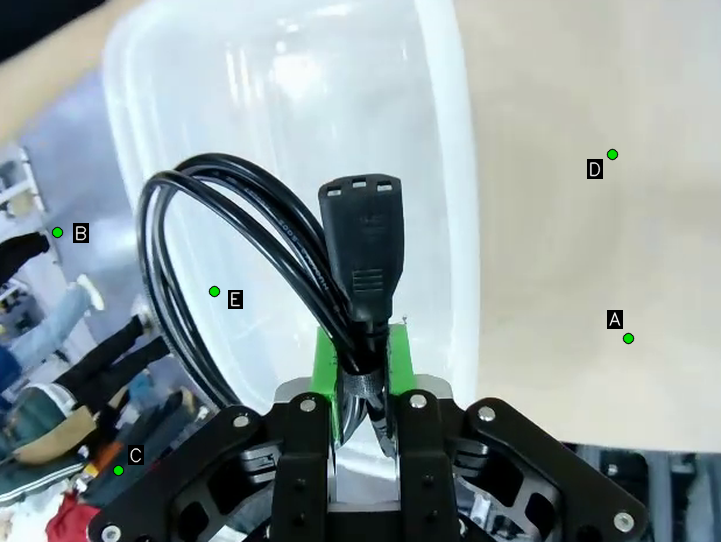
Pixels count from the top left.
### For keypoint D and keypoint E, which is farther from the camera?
keypoint E

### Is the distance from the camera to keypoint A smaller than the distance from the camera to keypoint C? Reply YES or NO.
YES

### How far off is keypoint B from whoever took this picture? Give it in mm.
2256 millimetres

